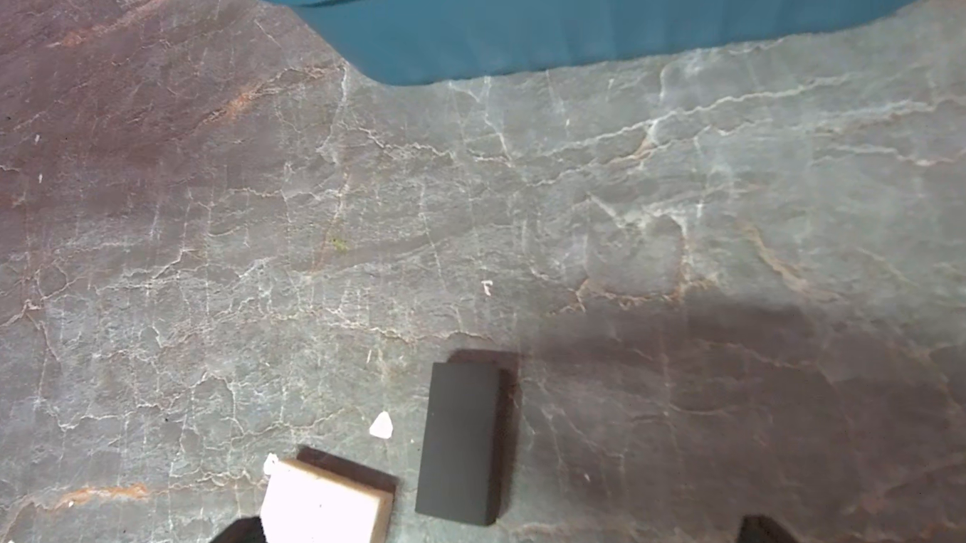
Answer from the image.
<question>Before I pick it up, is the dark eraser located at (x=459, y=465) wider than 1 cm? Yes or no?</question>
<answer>Yes</answer>
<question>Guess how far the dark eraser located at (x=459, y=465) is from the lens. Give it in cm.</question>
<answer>15 cm from the camera.</answer>
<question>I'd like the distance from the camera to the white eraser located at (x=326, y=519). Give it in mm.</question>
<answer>About 158 mm.</answer>
